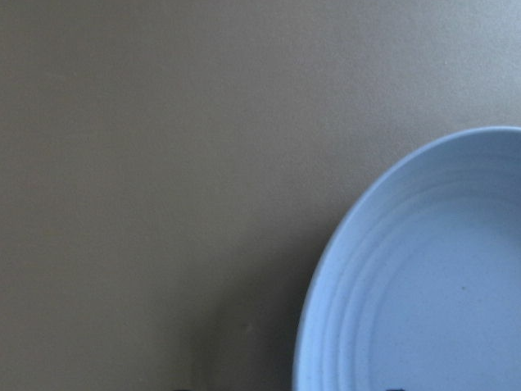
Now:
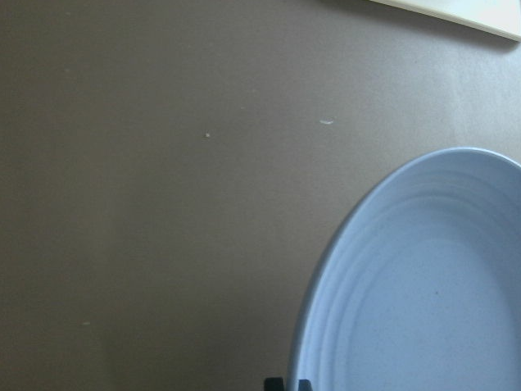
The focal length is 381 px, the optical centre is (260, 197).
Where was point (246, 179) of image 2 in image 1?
out of view
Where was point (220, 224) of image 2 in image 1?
out of view
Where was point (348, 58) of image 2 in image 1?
out of view
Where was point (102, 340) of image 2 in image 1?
out of view
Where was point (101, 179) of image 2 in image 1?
out of view
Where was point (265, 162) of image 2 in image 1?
out of view
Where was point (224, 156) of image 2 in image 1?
out of view
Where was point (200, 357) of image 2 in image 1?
out of view
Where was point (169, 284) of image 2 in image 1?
out of view
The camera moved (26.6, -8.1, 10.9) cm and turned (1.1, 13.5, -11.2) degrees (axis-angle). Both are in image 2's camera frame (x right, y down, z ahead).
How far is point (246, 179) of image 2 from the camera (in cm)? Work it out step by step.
In image 1: out of view, so can't triangulate
Depth by eye ≈ 23.3 cm
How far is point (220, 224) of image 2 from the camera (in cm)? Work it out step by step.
In image 1: out of view, so can't triangulate
Depth by eye ≈ 22.2 cm
